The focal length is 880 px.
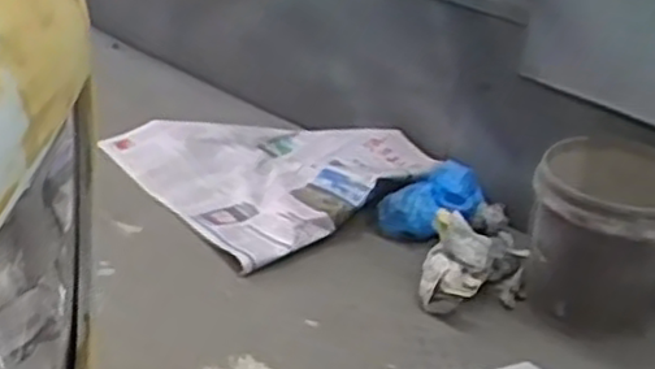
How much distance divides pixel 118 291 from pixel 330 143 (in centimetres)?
70.1

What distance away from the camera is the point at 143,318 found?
1456 mm

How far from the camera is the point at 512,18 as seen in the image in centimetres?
204.4

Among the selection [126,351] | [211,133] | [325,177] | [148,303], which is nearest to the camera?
[126,351]

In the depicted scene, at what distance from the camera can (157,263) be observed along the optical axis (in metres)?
1.649

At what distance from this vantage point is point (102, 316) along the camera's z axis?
140.4cm

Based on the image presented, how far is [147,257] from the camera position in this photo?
165.8cm

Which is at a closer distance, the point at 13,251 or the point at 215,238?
the point at 13,251

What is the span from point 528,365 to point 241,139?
0.955m

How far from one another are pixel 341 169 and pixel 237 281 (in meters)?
0.491

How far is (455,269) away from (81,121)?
43.78 inches

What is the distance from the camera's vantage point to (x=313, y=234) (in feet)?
5.787

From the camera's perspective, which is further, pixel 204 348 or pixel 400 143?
pixel 400 143

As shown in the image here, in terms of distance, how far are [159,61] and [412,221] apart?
1.193 metres

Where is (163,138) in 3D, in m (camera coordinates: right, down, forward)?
(-0.393, -0.110, 2.098)

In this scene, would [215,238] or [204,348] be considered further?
[215,238]

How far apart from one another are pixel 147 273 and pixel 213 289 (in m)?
0.128

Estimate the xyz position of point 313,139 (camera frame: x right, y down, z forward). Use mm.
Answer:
(-33, -107, 2107)

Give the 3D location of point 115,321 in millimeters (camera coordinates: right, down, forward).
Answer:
(-340, 220, 1406)

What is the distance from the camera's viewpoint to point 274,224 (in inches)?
70.85

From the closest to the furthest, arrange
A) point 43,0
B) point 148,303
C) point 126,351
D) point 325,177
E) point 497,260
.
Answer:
point 43,0
point 126,351
point 148,303
point 497,260
point 325,177

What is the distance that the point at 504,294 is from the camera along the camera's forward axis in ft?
5.604

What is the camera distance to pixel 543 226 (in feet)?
5.134
